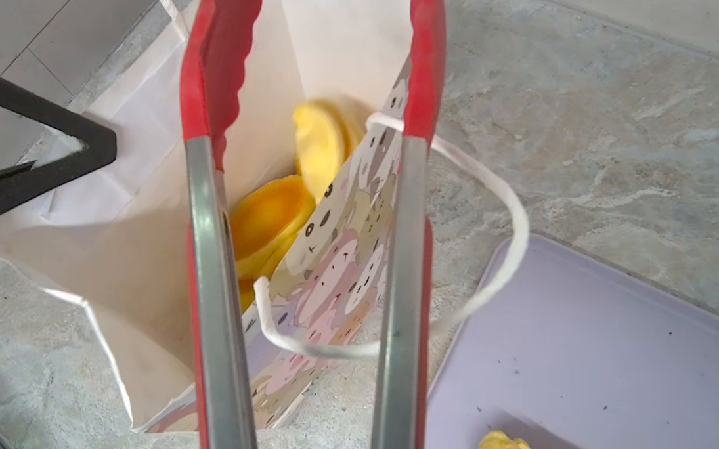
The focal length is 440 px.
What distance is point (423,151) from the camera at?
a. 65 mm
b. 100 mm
b
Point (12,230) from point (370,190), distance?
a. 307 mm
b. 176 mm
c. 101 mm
b
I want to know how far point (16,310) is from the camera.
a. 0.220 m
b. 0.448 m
b
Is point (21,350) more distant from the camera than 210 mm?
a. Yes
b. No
a
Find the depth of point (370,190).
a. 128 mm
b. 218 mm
b
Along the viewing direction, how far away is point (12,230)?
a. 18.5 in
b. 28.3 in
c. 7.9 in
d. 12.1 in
c
